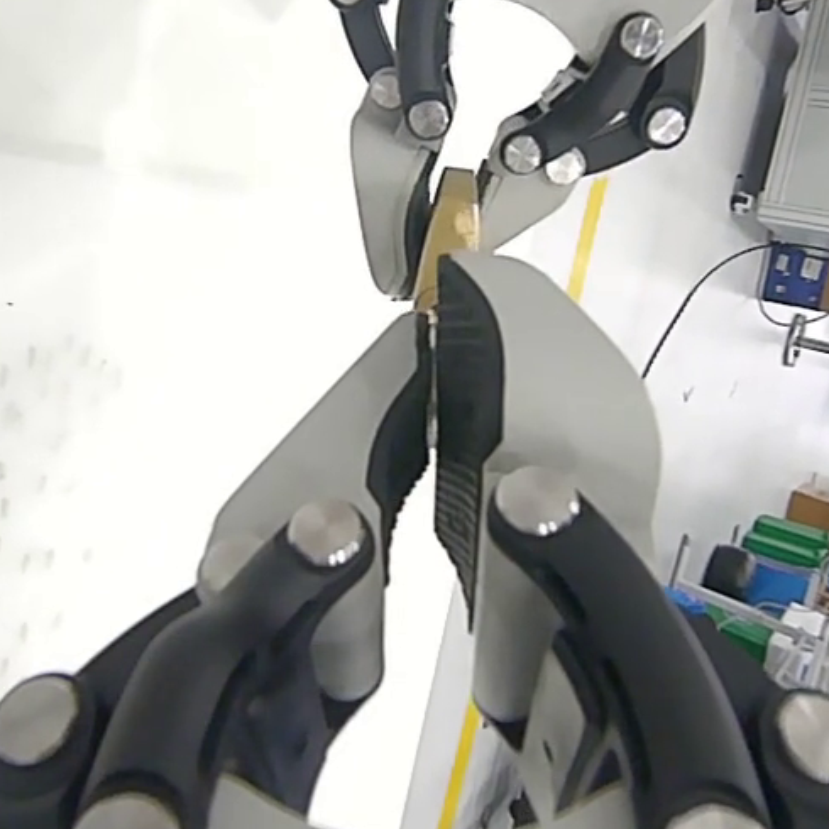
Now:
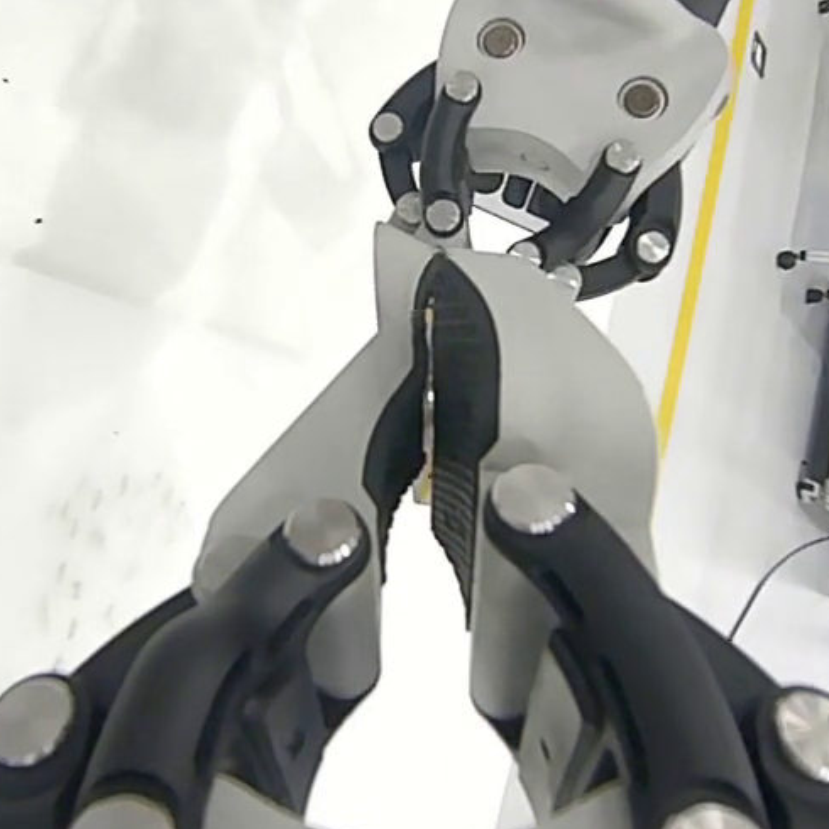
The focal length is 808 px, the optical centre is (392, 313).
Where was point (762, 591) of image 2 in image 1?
[692, 298]
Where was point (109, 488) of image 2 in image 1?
[17, 360]
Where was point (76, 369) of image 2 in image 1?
out of view
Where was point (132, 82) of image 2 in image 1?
out of view
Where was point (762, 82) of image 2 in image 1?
out of view
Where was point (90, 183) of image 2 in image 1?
out of view
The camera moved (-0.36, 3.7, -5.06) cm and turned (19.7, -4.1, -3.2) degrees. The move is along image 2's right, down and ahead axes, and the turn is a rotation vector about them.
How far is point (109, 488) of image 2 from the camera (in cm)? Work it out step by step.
Same point in image 1: (17, 360)
Lens distortion: too large to triangulate
Depth ≈ 33.1 cm
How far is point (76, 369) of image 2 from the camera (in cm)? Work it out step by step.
Same point in image 1: out of view, so can't triangulate
Depth ≈ 32.1 cm
